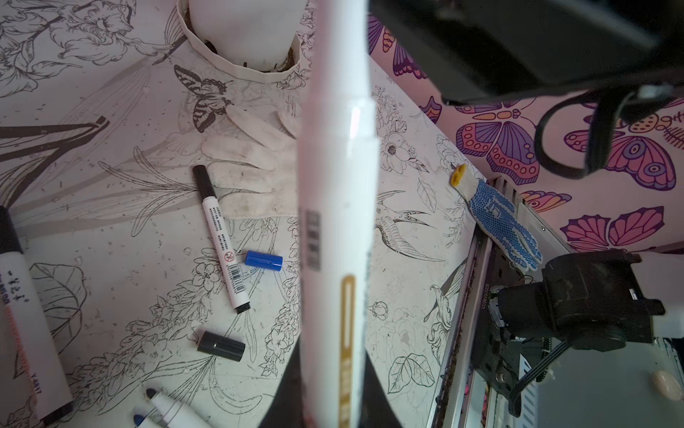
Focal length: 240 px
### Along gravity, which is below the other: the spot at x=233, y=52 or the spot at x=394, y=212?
The spot at x=394, y=212

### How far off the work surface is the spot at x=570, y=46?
23.5 centimetres

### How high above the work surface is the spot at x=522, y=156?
5.4 centimetres

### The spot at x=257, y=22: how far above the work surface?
6.7 centimetres

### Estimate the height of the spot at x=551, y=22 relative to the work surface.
23.6 centimetres

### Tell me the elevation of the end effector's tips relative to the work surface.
14.3 centimetres

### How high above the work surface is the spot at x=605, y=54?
23.8 centimetres

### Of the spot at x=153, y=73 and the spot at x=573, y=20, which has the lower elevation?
The spot at x=153, y=73

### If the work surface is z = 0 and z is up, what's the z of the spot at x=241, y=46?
3.3 centimetres

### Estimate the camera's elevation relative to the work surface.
24.1 centimetres

